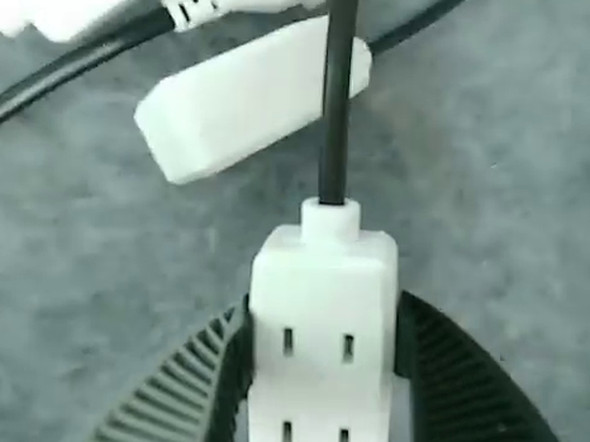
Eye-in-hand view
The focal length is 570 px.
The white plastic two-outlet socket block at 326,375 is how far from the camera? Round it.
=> 12cm
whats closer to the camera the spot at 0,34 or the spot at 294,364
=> The spot at 294,364
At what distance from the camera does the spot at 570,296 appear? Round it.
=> 19cm
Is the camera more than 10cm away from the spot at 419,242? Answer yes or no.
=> Yes
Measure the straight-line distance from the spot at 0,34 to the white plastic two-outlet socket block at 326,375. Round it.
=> 11cm
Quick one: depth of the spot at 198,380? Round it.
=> 10cm
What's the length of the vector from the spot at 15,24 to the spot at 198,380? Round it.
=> 9cm
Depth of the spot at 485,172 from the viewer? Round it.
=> 18cm
